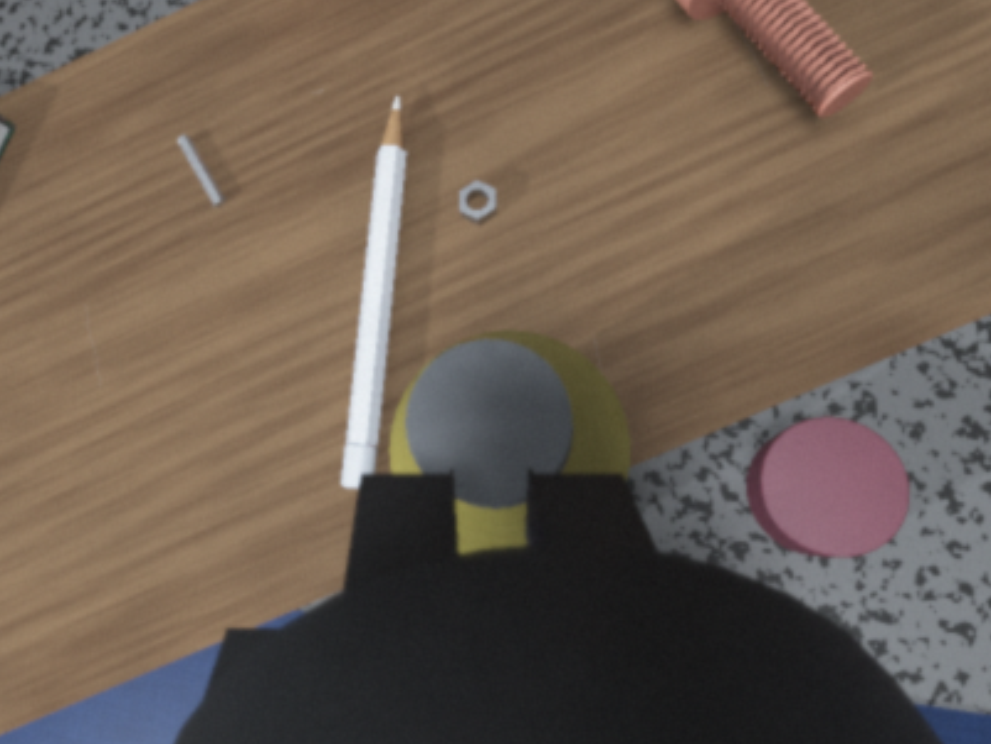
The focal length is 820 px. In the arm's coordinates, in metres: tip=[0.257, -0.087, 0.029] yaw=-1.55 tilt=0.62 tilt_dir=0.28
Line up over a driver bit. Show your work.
Driver bit: at (201, 171)
Spot straight below the gripper: (509, 511)
Gap right in the image ≈ -0.125 m
Gap up in the image ≈ 0.136 m
Image right, in the arm's axes = (cos(yaw), sin(yaw)) = (cos(-1.55), sin(-1.55)) = (0.021, -1.000)
Image up, in the arm's axes = (-sin(yaw), cos(yaw)) = (1.000, 0.021)
Move = gap right * image right + gap up * image up = -0.125 * (0.021, -1.000) + 0.136 * (1.000, 0.021) = (0.133, 0.128) m
Goal = tip + move = (0.257, -0.087) + (0.133, 0.128) = (0.390, 0.041) m
Length of the move = sqrt(0.133^2 + 0.128^2) = 0.185 m
Lined up to begin with (within 0.02 m)? 0.185 >= 0.02, so no
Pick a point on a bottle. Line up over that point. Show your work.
Bottle: at (507, 426)
Spot straight below the gripper: (509, 511)
Gap right in the image ≈ 0.001 m
Gap up in the image ≈ 0.014 m
Image right, in the arm's axes = (cos(yaw), sin(yaw)) = (cos(-1.55), sin(-1.55)) = (0.021, -1.000)
Image up, in the arm's axes = (-sin(yaw), cos(yaw)) = (1.000, 0.021)
Move = gap right * image right + gap up * image up = 0.001 * (0.021, -1.000) + 0.014 * (1.000, 0.021) = (0.014, -0.001) m
Goal = tip + move = (0.257, -0.087) + (0.014, -0.001) = (0.271, -0.088) m
Length of the move = sqrt(0.014^2 + (-0.001)^2) = 0.014 m
Lined up to begin with (within 0.02 m)? 0.014 < 0.02, so yes
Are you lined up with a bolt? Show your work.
Bolt: at (764, 6)
Spot straight below the gripper: (509, 511)
Gap right in the image ≈ 0.080 m
Gap up in the image ≈ 0.164 m
Image right, in the arm's axes = (cos(yaw), sin(yaw)) = (cos(-1.55), sin(-1.55)) = (0.021, -1.000)
Image up, in the arm's axes = (-sin(yaw), cos(yaw)) = (1.000, 0.021)
Move = gap right * image right + gap up * image up = 0.080 * (0.021, -1.000) + 0.164 * (1.000, 0.021) = (0.166, -0.077) m
Goal = tip + move = (0.257, -0.087) + (0.166, -0.077) = (0.423, -0.164) m
Length of the move = sqrt(0.166^2 + (-0.077)^2) = 0.183 m
Lined up (within 0.02 m)? 0.183 >= 0.02, so no
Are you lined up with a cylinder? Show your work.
Cylinder: at (829, 488)
Spot straight below the gripper: (509, 511)
Gap right in the image ≈ 0.083 m
Gap up in the image ≈ 0.009 m
Image right, in the arm's axes = (cos(yaw), sin(yaw)) = (cos(-1.55), sin(-1.55)) = (0.021, -1.000)
Image up, in the arm's axes = (-sin(yaw), cos(yaw)) = (1.000, 0.021)
Move = gap right * image right + gap up * image up = 0.083 * (0.021, -1.000) + 0.009 * (1.000, 0.021) = (0.011, -0.083) m
Goal = tip + move = (0.257, -0.087) + (0.011, -0.083) = (0.268, -0.170) m
Length of the move = sqrt(0.011^2 + (-0.083)^2) = 0.084 m
Lined up (within 0.02 m)? 0.084 >= 0.02, so no
